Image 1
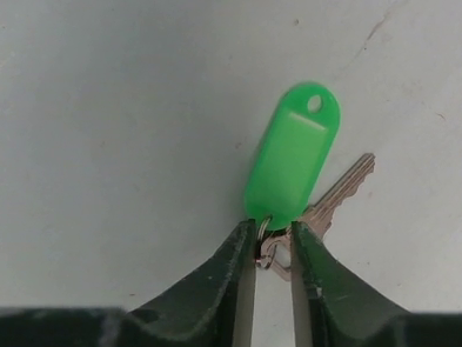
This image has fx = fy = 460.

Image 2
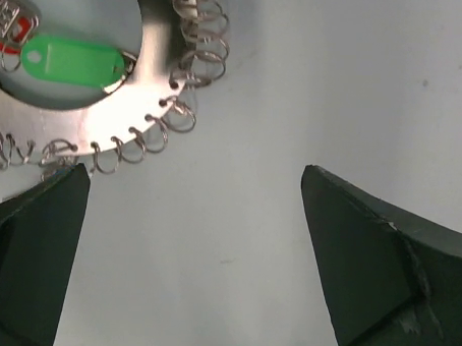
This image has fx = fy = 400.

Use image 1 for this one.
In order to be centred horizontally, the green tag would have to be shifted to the left.
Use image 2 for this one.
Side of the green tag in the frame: left.
